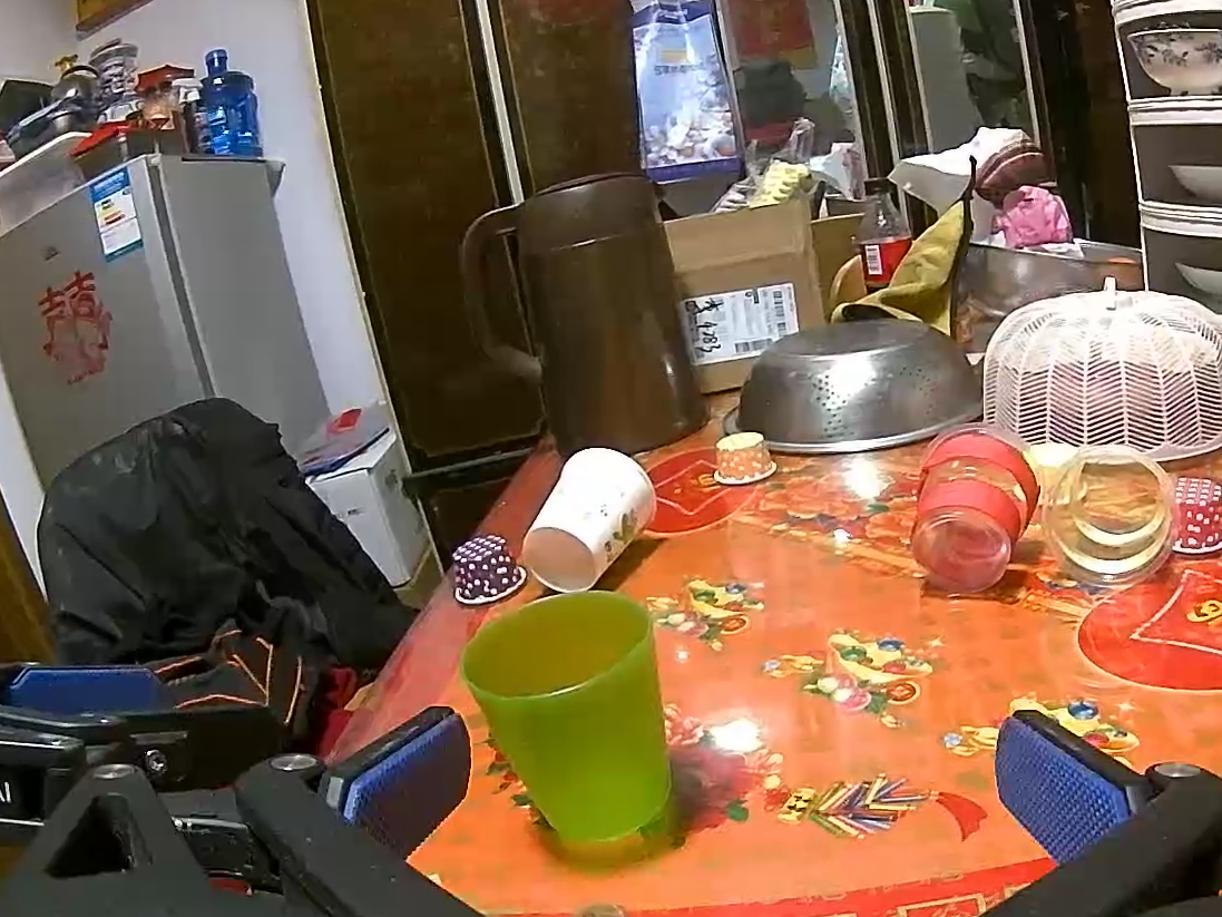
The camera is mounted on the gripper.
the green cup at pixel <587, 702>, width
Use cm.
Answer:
Approximately 6.3 cm
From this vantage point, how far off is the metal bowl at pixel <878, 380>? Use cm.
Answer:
Approximately 68.3 cm
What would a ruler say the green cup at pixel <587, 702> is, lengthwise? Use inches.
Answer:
Approximately 3.9 in
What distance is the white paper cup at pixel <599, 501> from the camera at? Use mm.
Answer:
Approximately 511 mm
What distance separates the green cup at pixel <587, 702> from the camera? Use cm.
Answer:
Approximately 27.2 cm
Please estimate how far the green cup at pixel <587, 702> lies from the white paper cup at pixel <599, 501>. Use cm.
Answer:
Approximately 25.2 cm
